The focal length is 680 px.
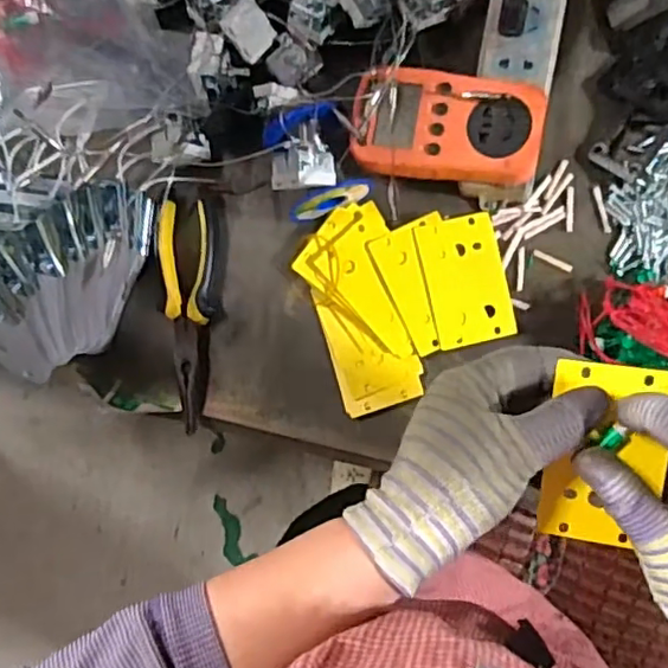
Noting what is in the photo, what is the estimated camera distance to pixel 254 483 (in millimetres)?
1335

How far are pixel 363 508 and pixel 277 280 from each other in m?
0.262

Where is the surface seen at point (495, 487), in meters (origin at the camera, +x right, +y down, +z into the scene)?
(0.076, 0.072, 0.310)

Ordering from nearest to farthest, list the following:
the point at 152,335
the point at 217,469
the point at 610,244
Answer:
the point at 610,244, the point at 152,335, the point at 217,469

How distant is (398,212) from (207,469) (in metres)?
0.949

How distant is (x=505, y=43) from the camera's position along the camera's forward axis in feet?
1.626

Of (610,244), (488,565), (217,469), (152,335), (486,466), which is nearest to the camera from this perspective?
(486,466)

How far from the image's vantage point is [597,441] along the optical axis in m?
0.338

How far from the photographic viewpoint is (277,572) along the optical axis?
0.323 meters

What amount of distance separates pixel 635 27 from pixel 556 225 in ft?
0.500

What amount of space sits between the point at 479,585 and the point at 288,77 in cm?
50.8

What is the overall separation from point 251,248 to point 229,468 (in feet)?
2.845

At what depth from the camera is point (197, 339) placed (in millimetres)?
544

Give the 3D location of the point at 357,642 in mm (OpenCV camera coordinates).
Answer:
(10, 138, 293)

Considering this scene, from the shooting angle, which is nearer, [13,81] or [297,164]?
[297,164]

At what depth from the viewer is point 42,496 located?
4.788 feet

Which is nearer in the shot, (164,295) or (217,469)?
(164,295)

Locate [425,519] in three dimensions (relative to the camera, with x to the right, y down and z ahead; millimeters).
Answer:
(43, 87, 313)

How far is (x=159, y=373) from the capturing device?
56.1 cm

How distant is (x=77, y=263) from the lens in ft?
1.551

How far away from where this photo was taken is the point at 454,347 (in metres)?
0.513

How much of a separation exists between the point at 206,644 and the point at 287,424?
24.4 centimetres
